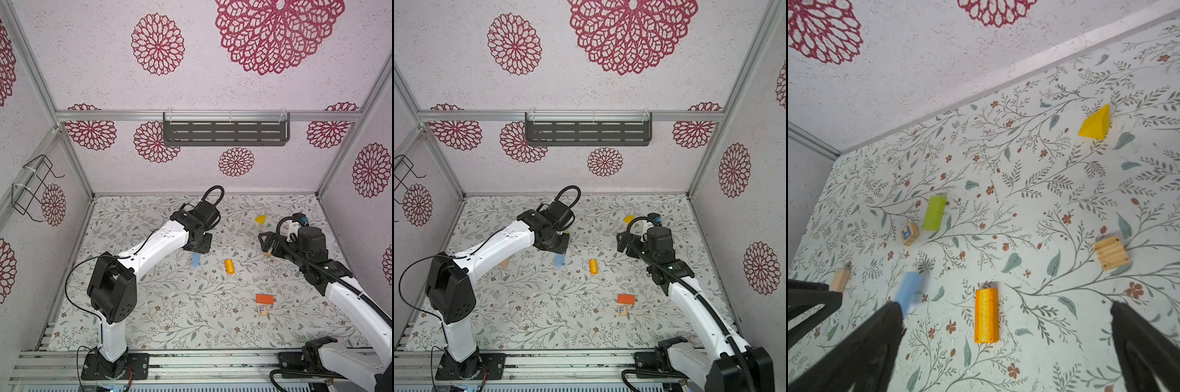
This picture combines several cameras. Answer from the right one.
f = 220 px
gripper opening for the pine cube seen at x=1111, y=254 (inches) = 1.2
